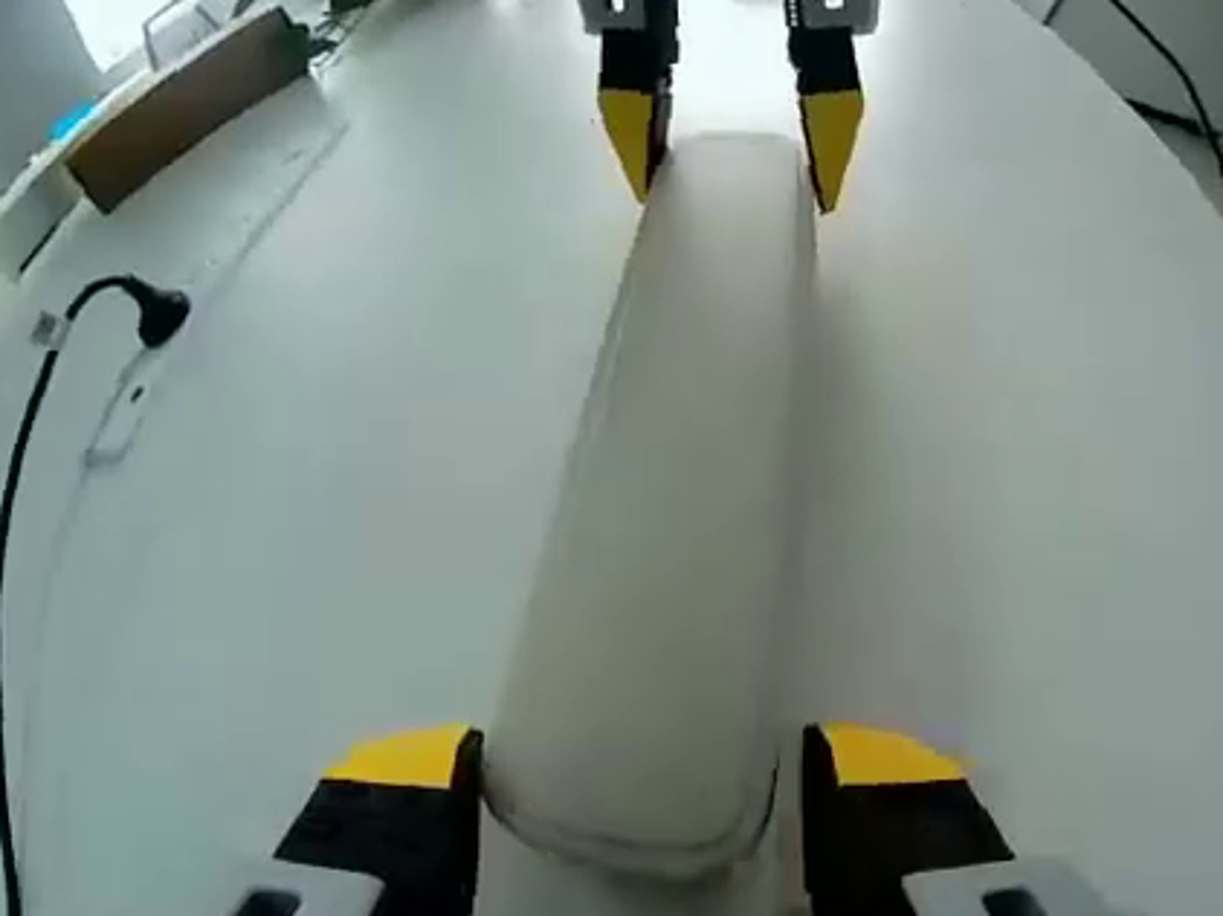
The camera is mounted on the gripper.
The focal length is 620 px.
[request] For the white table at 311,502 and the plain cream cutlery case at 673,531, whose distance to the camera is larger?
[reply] the white table
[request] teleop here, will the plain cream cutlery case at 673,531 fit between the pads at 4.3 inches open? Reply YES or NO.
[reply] YES
